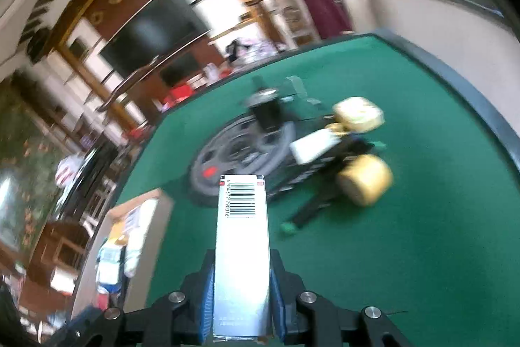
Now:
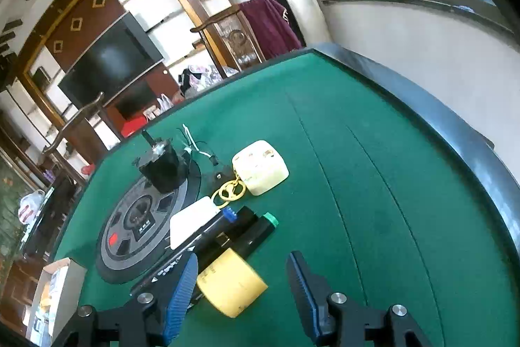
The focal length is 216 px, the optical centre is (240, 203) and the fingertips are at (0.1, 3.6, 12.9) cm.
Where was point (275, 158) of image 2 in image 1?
[375, 108]
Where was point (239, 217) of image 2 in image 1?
[358, 142]
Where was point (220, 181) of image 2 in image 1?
[329, 122]
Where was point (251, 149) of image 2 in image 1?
[350, 101]
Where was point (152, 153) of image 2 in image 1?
[260, 97]
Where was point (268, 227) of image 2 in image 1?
[380, 150]
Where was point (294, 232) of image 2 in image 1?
[396, 156]
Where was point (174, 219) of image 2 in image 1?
[295, 144]
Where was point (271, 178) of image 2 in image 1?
[373, 121]
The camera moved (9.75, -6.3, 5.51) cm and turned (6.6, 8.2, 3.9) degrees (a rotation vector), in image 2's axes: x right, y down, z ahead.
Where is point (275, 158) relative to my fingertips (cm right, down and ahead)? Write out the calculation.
Same point in image 1: (375, 108)
Lens distortion: too large to triangulate
Estimated depth ≈ 20.5 cm
Right of the camera ≈ 3.4 cm
Down from the camera ≈ -4.4 cm
From the fingertips = (right, down, depth) − fingertips = (3.4, -4.4, 20.5) − (0.1, 3.6, 12.9) = (3.3, -8.0, 7.6) cm
Between the fingers? no
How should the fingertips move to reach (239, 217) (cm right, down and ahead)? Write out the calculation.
Same point in image 1: (358, 142)
Lens distortion: too large to triangulate
Estimated depth ≈ 18.1 cm
Right of the camera = (x − centre x) × depth ÷ focal length = (239 − 240) × 18.1 ÷ 216 = -0.1 cm
Down from the camera = (y − centre y) × depth ÷ focal length = (217 − 203) × 18.1 ÷ 216 = 1.2 cm
From the fingertips = (right, down, depth) − fingertips = (-0.1, 1.2, 18.1) − (0.1, 3.6, 12.9) = (-0.2, -2.4, 5.2) cm
Between the fingers? no
